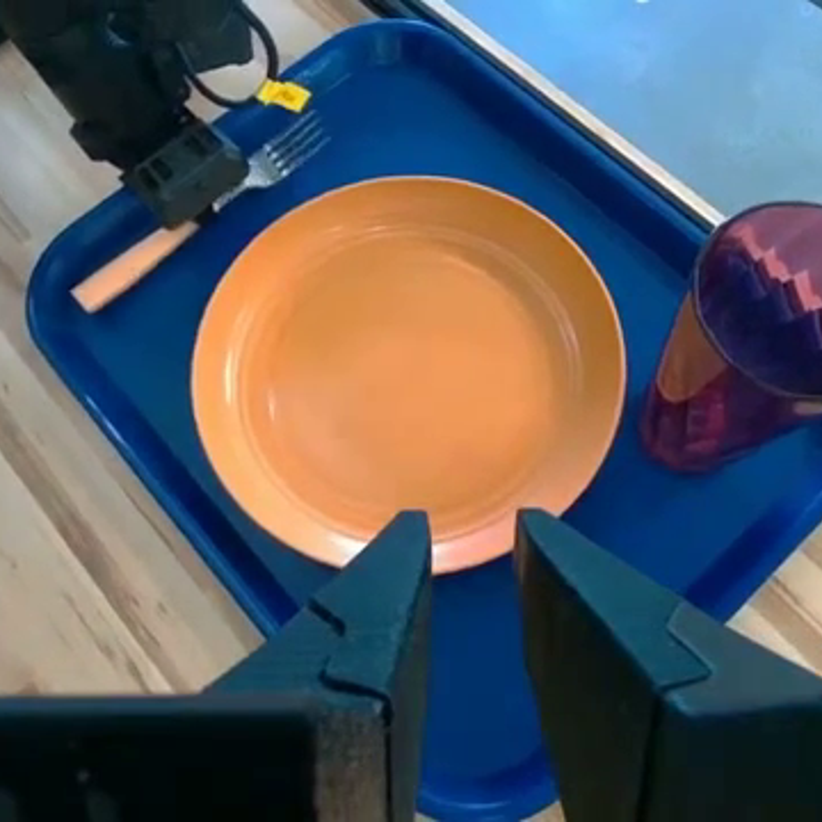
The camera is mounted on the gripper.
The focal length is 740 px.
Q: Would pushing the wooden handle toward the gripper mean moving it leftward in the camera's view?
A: no
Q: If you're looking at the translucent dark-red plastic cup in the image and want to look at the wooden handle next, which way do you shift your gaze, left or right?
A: left
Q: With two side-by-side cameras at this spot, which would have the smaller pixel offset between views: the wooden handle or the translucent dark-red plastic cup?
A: the wooden handle
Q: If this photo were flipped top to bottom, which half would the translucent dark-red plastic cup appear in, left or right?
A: right
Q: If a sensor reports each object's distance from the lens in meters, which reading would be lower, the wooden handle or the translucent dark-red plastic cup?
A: the translucent dark-red plastic cup
